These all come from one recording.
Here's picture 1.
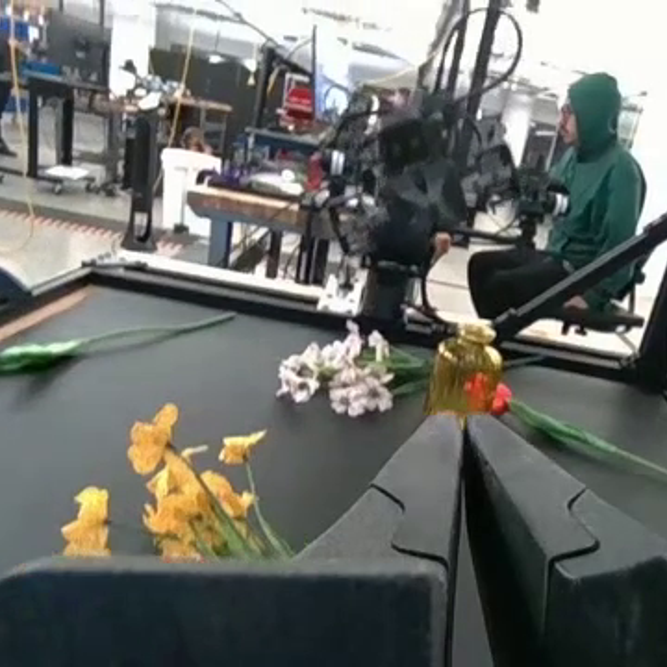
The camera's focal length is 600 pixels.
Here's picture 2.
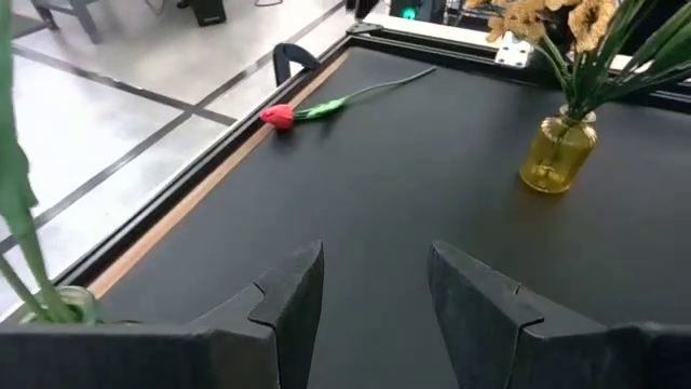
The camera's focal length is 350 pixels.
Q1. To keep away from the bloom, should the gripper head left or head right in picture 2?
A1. left

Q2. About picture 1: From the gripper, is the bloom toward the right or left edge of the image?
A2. left

